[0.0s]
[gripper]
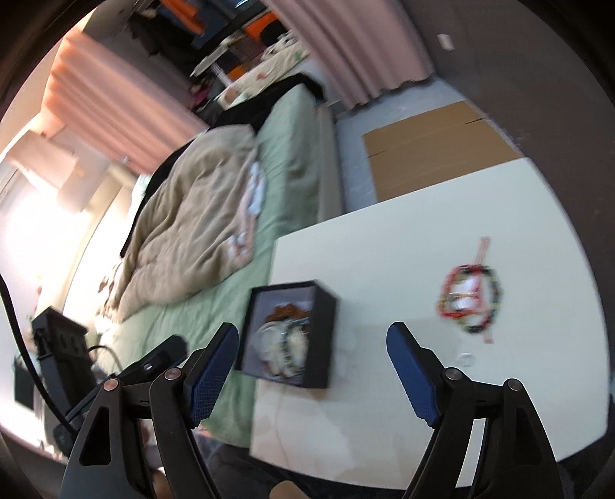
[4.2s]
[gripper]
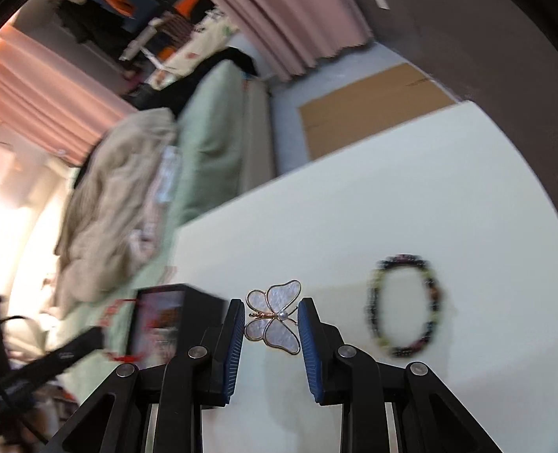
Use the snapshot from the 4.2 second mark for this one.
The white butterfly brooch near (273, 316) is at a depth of five inches.
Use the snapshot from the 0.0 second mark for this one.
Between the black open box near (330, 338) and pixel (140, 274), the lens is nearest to the black open box near (330, 338).
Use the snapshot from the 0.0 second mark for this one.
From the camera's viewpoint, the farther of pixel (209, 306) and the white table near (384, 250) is pixel (209, 306).
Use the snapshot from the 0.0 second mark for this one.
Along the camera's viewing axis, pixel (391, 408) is eight inches out.
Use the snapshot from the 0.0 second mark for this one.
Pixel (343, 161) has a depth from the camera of forty-seven inches.
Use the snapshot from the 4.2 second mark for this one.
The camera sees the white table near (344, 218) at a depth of eight inches.
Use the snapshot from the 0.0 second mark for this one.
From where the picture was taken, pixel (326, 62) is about forty-one inches away.
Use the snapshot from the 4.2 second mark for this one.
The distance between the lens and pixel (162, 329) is nine inches.
